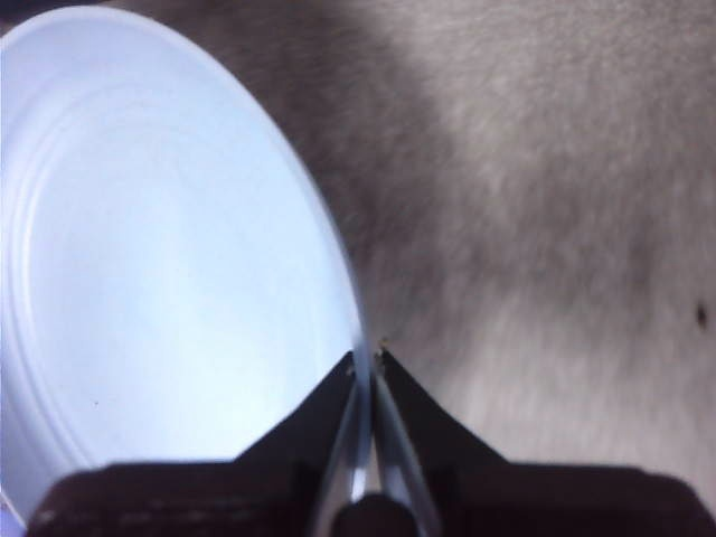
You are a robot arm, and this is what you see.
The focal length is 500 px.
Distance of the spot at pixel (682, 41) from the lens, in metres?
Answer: 0.125 m.
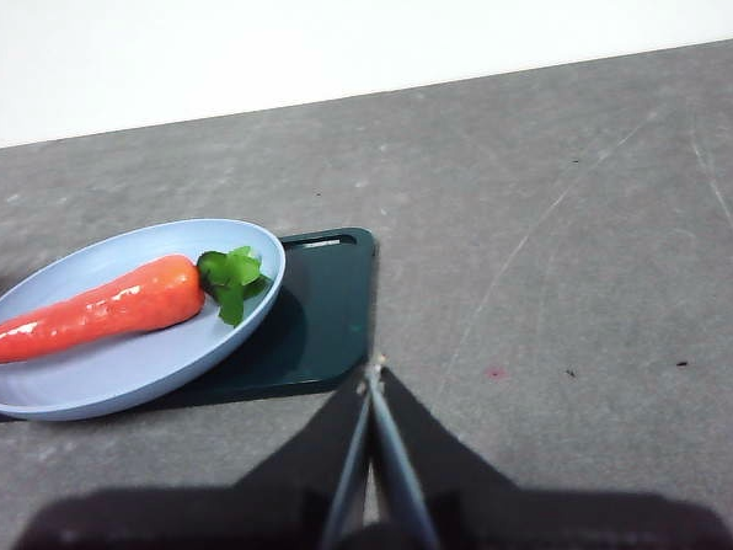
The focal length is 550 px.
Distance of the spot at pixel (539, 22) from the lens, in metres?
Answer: 0.673 m.
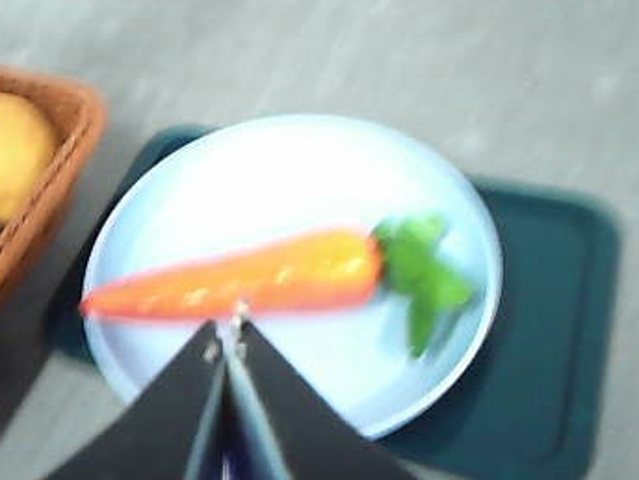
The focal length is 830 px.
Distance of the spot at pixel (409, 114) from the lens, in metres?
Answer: 0.510 m.
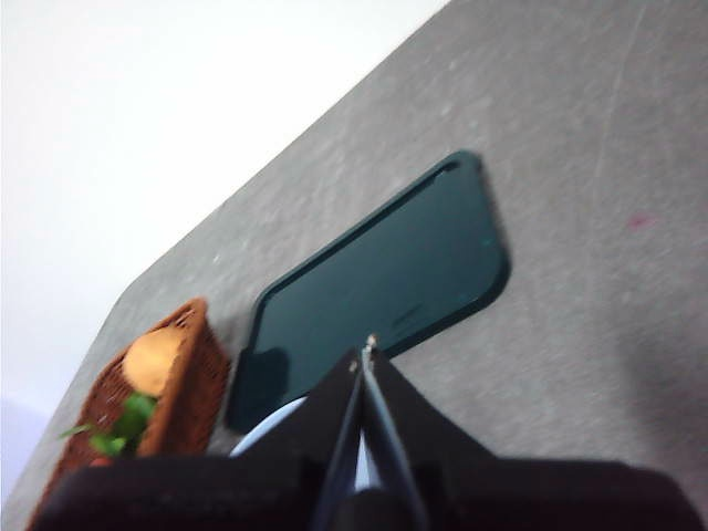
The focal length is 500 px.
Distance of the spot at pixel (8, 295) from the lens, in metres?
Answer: 1.077 m.
